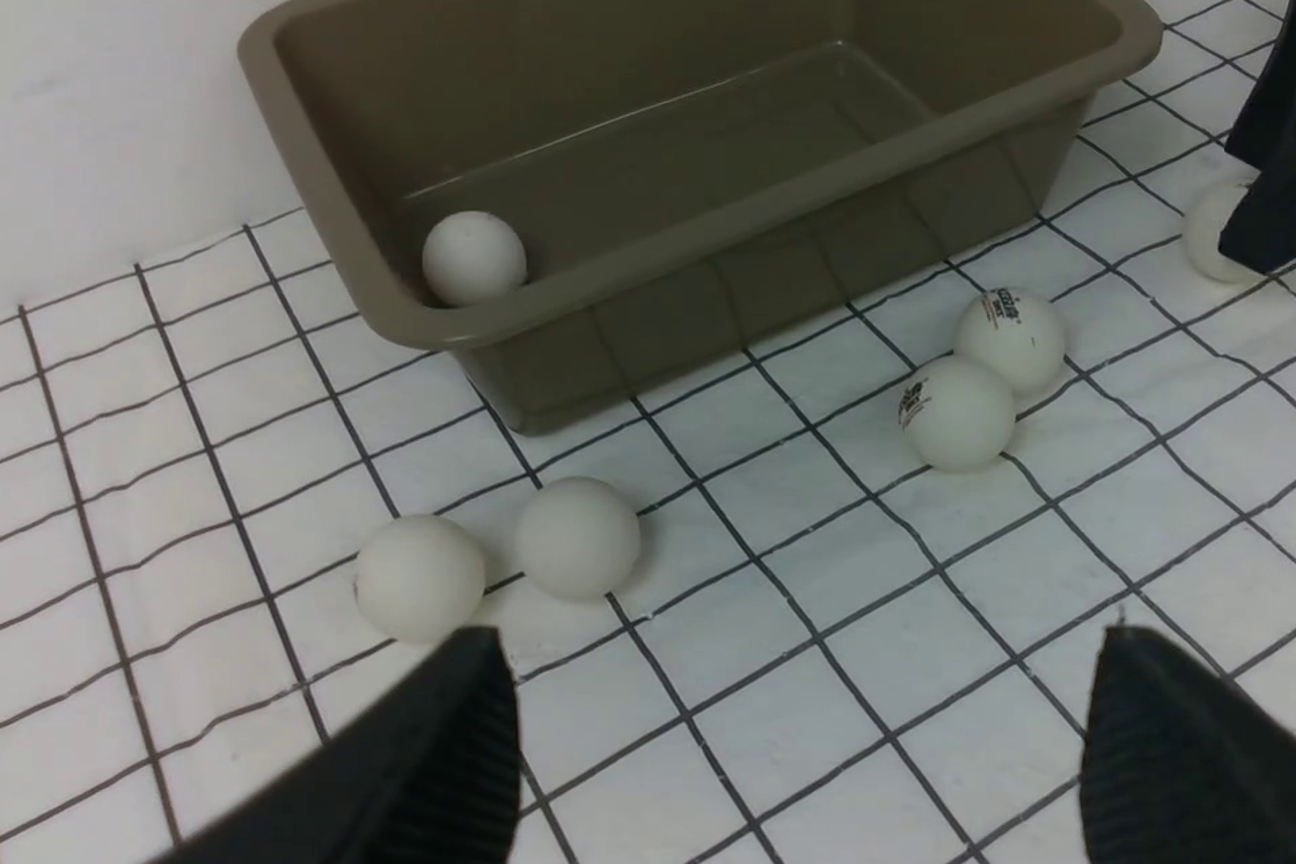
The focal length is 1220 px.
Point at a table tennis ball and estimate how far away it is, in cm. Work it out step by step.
Location: (423, 565)
Edges: (356, 579), (485, 579)
Size in pixels = 485 - 356 = 129 px
Real size ≈ 3.8 cm
Distance from the camera = focal length · real size / size in pixels = 1220 · 3.8 / 129 = 35.9 cm
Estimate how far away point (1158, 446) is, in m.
0.43
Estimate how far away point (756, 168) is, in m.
0.53
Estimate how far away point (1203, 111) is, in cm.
55.5
